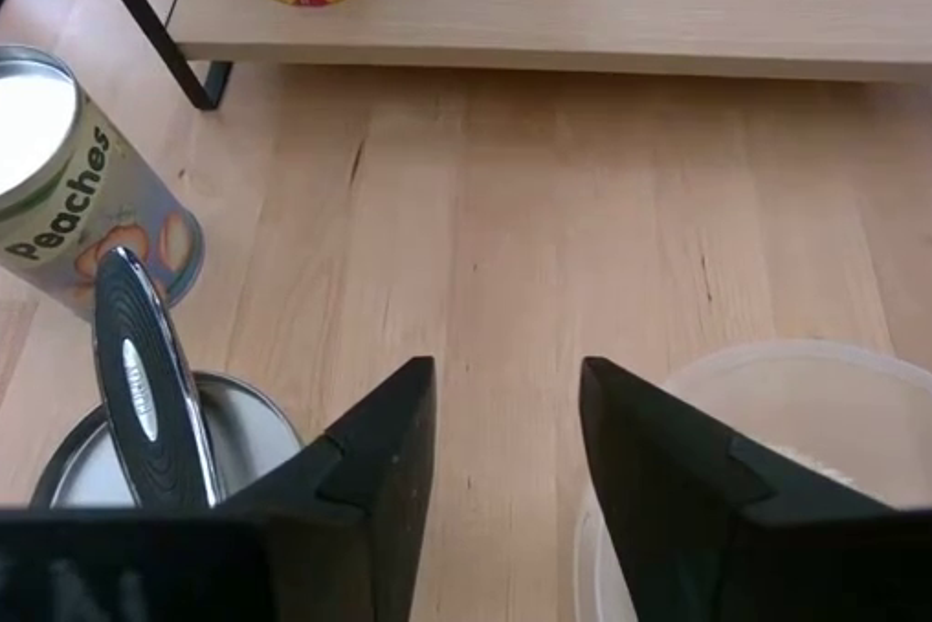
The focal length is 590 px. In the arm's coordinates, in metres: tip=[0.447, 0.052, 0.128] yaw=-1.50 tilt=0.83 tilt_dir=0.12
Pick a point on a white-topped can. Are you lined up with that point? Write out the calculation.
White-topped can: at (6, 160)
Where the gripper would land if it went straight down: (510, 496)
Error right in the picture ≈ -0.156 m
Error up in the picture ≈ 0.087 m
Picture right, in the arm's axes = (cos(yaw), sin(yaw)) = (cos(-1.50), sin(-1.50)) = (0.071, -0.997)
Picture up, in the arm's axes = (-sin(yaw), cos(yaw)) = (0.997, 0.071)
Move = error right × picture right + error up × picture up = -0.156 × (0.071, -0.997) + 0.087 × (0.997, 0.071) = (0.076, 0.162) m
Target = tip + move = (0.447, 0.052) + (0.076, 0.162) = (0.523, 0.214) m
Length of the move = √(0.076² + 0.162²) = 0.179 m
Lined up (within 0.02 m)? 0.179 ≥ 0.02, so no
